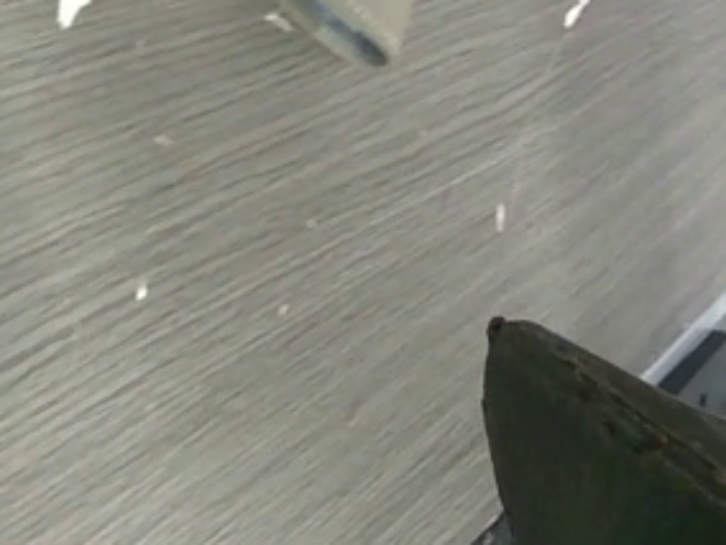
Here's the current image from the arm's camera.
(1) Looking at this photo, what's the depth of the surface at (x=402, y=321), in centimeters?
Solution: 32.1 centimeters.
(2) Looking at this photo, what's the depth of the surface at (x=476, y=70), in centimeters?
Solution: 34.6 centimeters.
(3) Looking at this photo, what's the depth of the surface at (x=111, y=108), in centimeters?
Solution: 22.4 centimeters.
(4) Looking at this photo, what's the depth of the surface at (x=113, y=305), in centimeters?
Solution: 23.0 centimeters.
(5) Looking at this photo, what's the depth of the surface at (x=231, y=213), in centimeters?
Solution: 25.8 centimeters.
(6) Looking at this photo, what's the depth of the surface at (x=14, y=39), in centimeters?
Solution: 20.2 centimeters.
